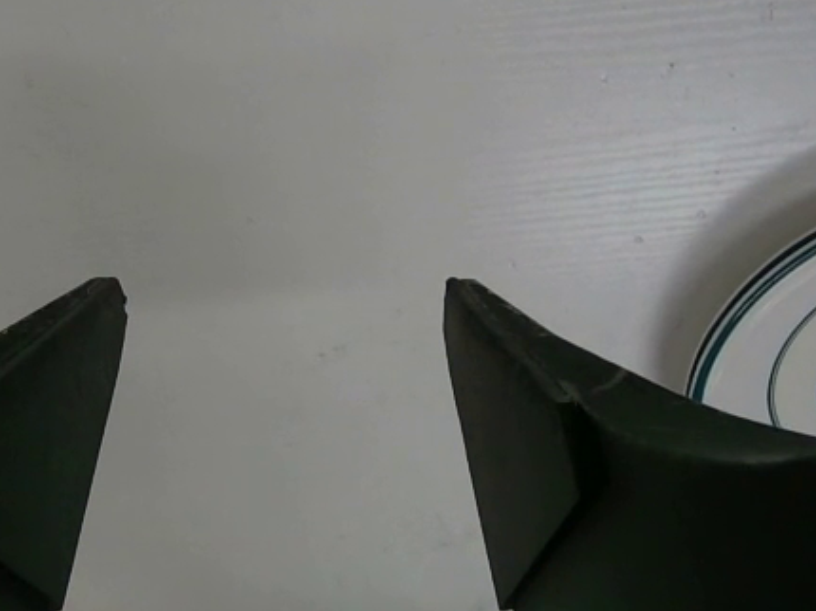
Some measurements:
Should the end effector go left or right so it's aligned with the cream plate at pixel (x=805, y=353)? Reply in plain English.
The cream plate at pixel (x=805, y=353) is positioned to the gripper's right.

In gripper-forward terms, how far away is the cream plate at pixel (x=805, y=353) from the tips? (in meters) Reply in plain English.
The approach depth from the fingertips to the cream plate at pixel (x=805, y=353) is about 0.062 m.

